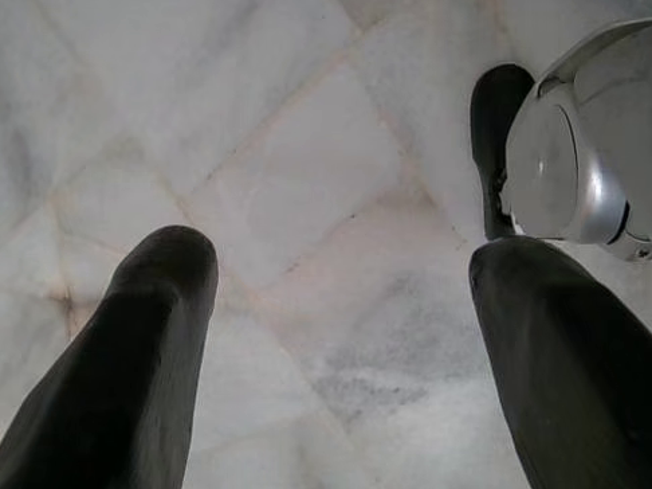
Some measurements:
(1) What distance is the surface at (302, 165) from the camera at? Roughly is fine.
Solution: Approximately 62 cm.
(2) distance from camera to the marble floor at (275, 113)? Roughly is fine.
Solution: Approximately 61 cm.
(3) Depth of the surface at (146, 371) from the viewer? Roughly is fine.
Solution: Approximately 6 cm.
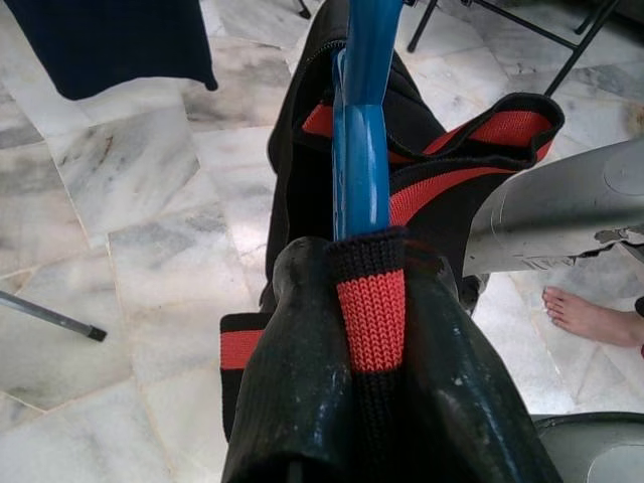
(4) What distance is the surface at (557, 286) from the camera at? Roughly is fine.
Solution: Approximately 100 cm.
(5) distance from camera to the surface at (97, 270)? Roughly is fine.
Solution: Approximately 91 cm.
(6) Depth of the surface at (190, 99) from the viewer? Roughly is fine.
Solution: Approximately 111 cm.
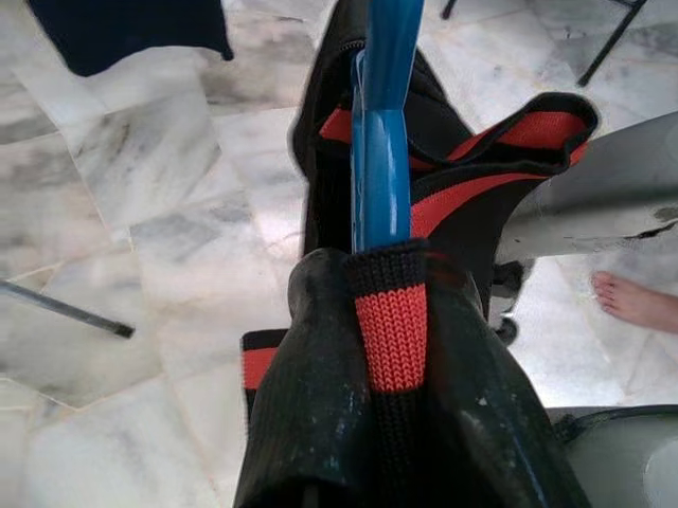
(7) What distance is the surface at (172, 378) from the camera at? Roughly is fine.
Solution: Approximately 84 cm.
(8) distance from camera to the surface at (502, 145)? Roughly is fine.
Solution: Approximately 12 cm.
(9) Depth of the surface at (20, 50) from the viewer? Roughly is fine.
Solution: Approximately 109 cm.
